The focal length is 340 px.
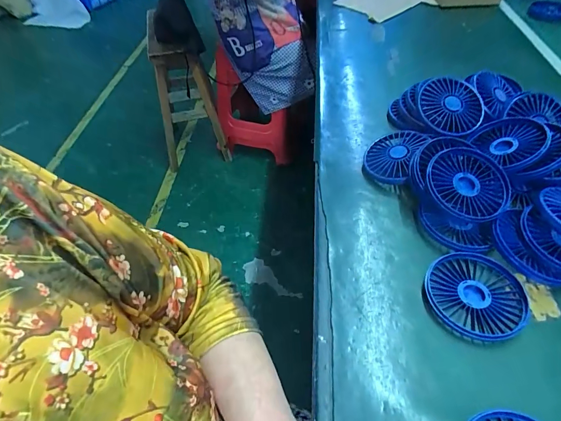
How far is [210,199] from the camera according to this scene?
1.344 meters

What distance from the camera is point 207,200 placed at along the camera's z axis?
134.1 centimetres

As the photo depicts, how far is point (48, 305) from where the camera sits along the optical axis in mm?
161

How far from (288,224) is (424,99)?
0.839 meters

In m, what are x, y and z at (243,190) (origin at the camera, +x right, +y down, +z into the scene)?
(-0.145, -0.079, 1.336)

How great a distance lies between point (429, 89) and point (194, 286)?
1.287 feet

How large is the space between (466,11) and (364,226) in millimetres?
710

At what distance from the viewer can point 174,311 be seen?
265 millimetres

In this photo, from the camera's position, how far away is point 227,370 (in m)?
0.255

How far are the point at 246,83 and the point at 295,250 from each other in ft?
1.972

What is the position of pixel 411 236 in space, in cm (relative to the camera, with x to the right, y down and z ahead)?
(14.8, 2.9, 37.9)

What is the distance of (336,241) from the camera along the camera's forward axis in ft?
1.260

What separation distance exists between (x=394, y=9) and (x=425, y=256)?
668mm

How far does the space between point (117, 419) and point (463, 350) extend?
27.6 centimetres

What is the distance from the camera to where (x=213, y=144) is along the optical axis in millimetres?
1453

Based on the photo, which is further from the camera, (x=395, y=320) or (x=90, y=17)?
(x=90, y=17)

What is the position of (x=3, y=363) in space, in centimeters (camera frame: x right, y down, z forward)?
(-12.2, 6.7, 14.9)

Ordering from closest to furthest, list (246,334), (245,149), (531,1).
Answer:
(246,334)
(531,1)
(245,149)

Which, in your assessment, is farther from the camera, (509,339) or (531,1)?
(531,1)

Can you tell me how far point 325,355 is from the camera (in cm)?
30.3

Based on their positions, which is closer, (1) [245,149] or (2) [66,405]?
(2) [66,405]

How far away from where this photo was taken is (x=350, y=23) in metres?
0.798

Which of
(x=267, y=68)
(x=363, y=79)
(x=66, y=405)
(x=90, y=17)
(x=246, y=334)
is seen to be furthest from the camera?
(x=90, y=17)
